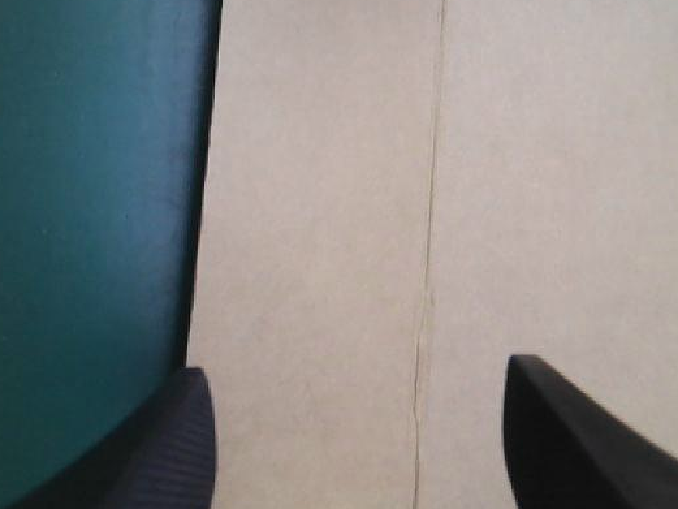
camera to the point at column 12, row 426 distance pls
8.8 inches
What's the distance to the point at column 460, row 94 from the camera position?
11.7 inches
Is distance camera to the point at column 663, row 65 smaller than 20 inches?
Yes
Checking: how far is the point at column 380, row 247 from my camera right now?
10.9 inches
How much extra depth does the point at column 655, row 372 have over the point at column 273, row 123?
2.4 inches
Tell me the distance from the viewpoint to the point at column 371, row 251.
10.9 inches
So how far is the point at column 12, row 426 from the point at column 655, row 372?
11.4 inches
